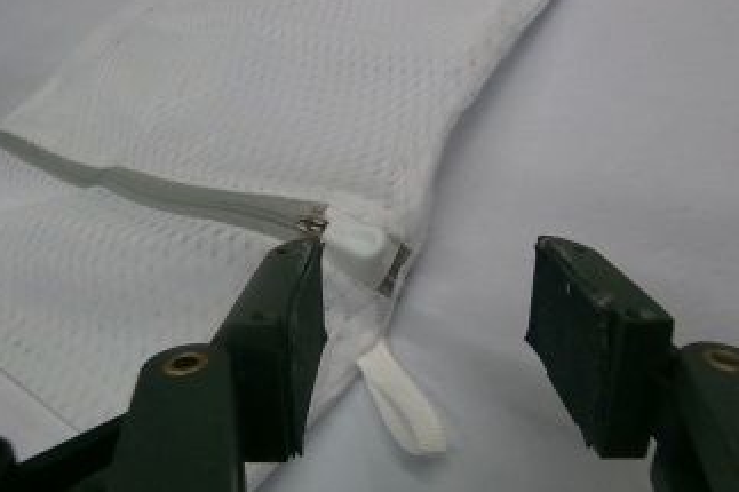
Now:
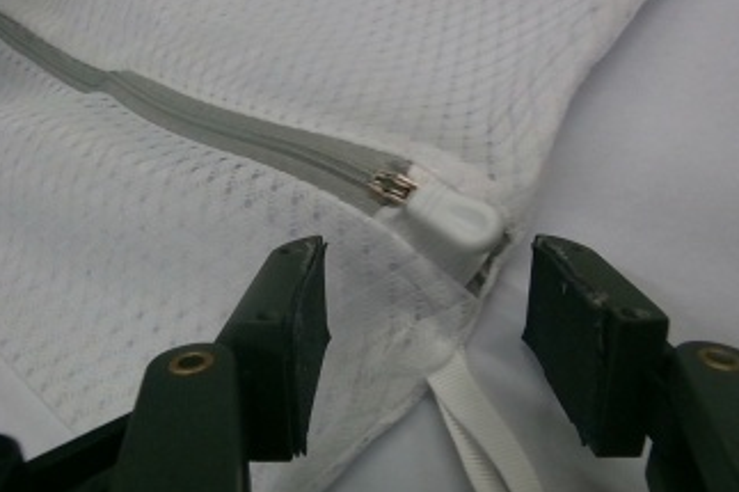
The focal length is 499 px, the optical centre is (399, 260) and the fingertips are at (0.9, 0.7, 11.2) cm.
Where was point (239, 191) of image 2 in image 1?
[206, 245]
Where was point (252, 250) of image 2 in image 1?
[222, 287]
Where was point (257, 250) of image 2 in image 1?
[225, 287]
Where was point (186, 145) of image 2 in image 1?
[165, 217]
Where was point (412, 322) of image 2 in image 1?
[343, 322]
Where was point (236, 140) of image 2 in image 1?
[202, 208]
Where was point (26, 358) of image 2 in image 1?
[58, 397]
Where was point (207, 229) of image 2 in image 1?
[186, 278]
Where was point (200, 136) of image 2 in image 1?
[175, 208]
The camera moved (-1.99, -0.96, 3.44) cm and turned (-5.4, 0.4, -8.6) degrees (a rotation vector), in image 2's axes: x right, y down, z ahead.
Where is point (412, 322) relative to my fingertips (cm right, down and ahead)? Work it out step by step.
In image 1: (343, 322)
Lens distortion: small
With the camera's turn undone = (343, 322) rotated by (5.4, -0.4, 8.6) degrees = (335, 266)
Disparity in x = 335 - 412 = -77 px
Pixels from centre = 335 - 399 = -64 px
Depth = (focal length * move right - pixels from centre * move ahead) / disparity = (499 * (-1.99) - (-64) * 3.44) / (-77) = (-993.01 - (-220.16)) / (-77) = -772.85 / (-77) = 10.0 cm
Right of the camera = (x - centre x) * depth / focal length = (412 - 399) * 10.0 / 499 = 0.3 cm
Down from the camera = (y - centre y) * depth / focal length = (322 - 260) * 10.0 / 499 = 1.2 cm
Offset = (right, down, depth) - fingertips = (0.3, 1.2, 10.0) - (0.9, 0.7, 11.2) = (-0.6, 0.5, -1.2) cm
If I closed now, would that point be between the fingertips? yes
